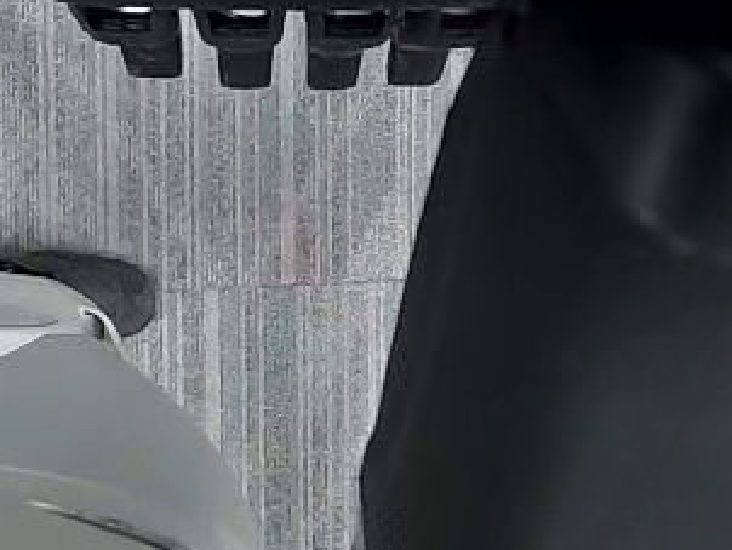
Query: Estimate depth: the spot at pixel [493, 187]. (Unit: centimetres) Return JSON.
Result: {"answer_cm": 5.4}
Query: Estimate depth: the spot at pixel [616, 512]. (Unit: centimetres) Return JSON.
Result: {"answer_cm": 5.1}
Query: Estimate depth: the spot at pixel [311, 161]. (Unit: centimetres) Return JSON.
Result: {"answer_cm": 62.6}
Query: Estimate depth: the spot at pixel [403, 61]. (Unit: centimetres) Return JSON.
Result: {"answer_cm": 11.3}
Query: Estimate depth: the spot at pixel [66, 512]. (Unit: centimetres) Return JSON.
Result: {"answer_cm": 10.8}
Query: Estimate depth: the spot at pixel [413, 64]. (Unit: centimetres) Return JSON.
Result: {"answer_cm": 11.4}
